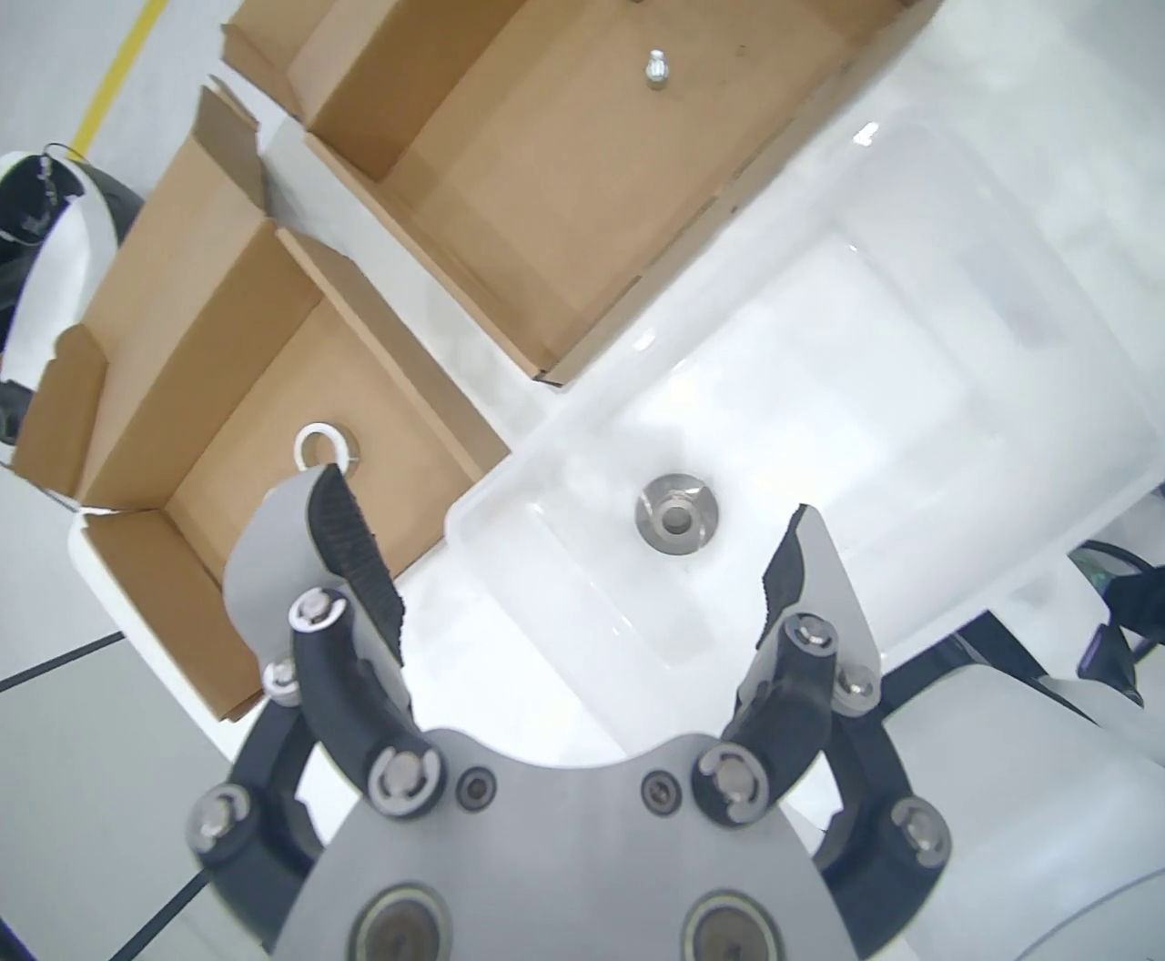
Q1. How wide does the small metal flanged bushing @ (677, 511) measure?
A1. approx. 5.4 cm

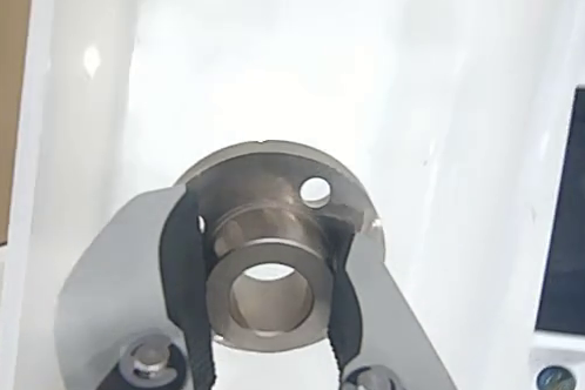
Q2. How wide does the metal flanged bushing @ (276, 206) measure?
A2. approx. 4.1 cm

